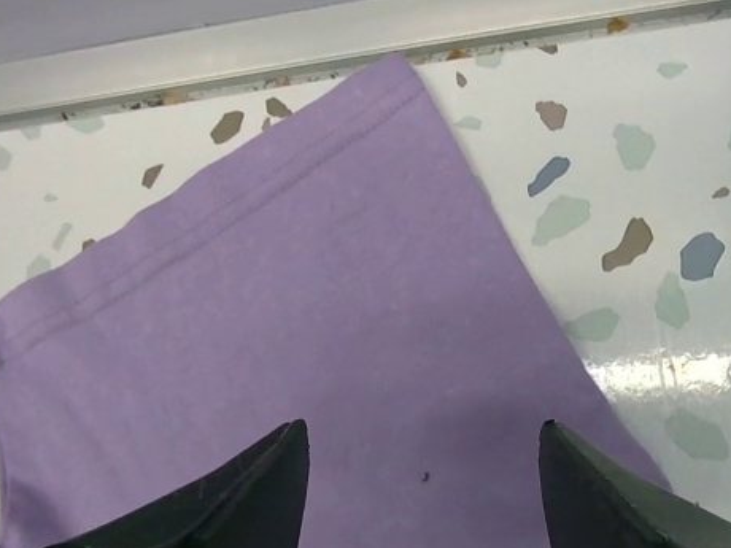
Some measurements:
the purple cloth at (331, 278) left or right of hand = Left.
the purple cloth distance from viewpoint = 20.8 cm.
